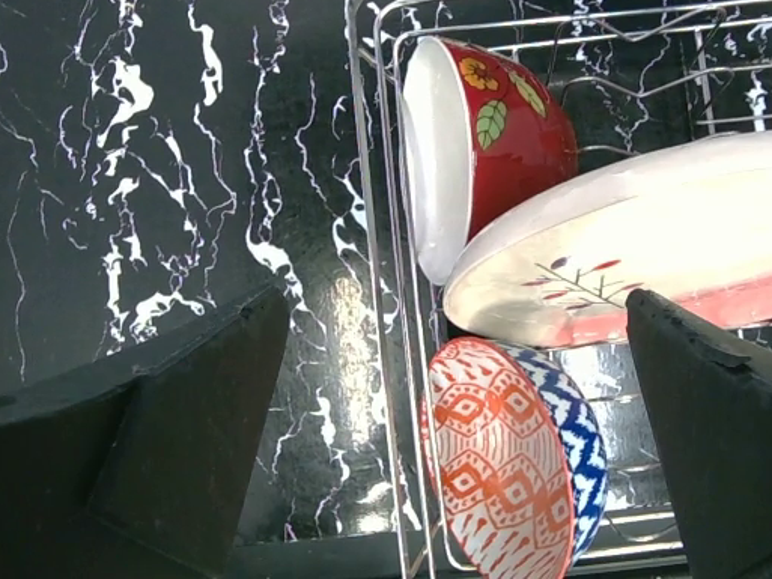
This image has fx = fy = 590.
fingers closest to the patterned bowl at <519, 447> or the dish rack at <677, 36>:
the patterned bowl
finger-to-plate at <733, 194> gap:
8.5 cm
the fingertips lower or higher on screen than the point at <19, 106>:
lower
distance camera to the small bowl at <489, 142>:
23.4 cm
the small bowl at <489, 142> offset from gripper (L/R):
1.0 cm to the right
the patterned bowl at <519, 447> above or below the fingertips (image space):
below
